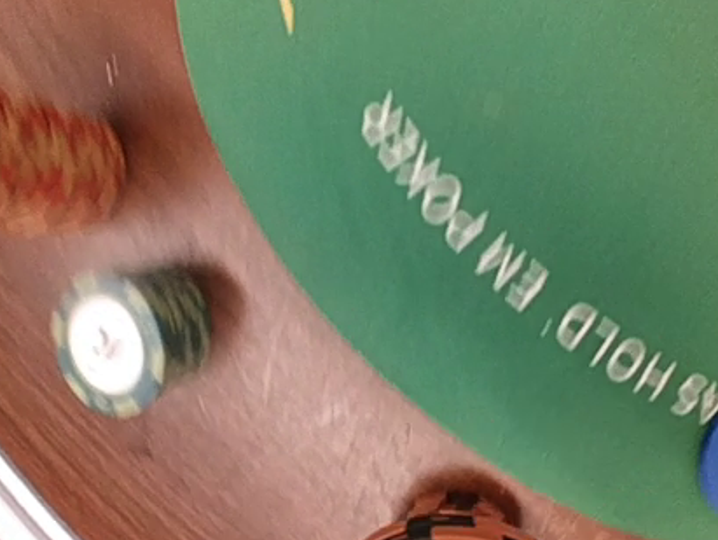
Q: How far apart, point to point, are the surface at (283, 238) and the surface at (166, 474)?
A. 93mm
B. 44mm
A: A
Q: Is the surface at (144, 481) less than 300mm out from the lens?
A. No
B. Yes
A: B
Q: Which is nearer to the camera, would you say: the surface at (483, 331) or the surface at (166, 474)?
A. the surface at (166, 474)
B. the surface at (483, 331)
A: B
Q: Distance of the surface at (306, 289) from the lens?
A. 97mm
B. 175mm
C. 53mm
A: B
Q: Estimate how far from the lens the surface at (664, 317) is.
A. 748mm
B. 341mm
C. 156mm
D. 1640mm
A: C
